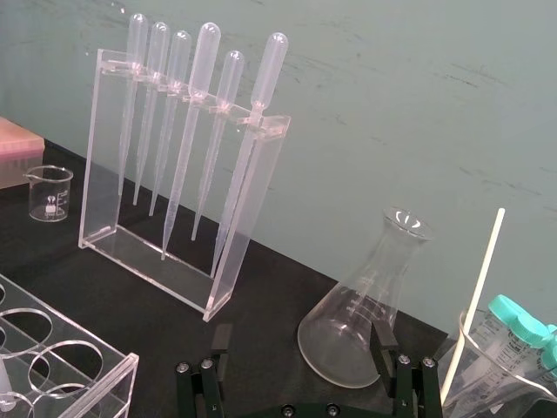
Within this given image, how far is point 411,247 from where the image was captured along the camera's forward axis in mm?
255

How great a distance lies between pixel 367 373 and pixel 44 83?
0.976 m

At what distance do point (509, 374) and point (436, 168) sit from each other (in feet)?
1.368

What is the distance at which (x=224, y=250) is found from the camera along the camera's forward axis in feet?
0.910

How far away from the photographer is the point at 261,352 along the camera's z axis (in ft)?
0.985

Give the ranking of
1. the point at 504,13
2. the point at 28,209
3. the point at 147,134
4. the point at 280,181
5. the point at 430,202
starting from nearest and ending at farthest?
the point at 147,134 → the point at 28,209 → the point at 504,13 → the point at 430,202 → the point at 280,181

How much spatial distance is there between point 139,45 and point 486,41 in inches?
19.88

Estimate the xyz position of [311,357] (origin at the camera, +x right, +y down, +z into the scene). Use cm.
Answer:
(2.6, 12.5, 30.0)

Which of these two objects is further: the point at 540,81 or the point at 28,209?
the point at 540,81

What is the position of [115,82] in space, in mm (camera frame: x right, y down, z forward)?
(-138, -110, 283)

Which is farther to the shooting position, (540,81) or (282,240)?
(282,240)

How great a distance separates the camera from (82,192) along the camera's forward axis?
0.433 m

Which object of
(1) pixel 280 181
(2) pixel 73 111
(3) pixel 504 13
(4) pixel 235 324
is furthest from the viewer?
(2) pixel 73 111

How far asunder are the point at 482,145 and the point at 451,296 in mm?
284

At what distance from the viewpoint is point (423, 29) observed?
1.767 ft

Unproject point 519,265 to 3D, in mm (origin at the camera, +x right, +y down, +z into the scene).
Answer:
(413, 88, 591)

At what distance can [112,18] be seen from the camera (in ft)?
2.373

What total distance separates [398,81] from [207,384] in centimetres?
57.1

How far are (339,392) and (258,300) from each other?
11.8 centimetres

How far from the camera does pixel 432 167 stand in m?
0.596

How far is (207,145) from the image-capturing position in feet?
2.431

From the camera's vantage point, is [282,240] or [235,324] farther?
[282,240]

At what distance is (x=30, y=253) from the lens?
314 mm
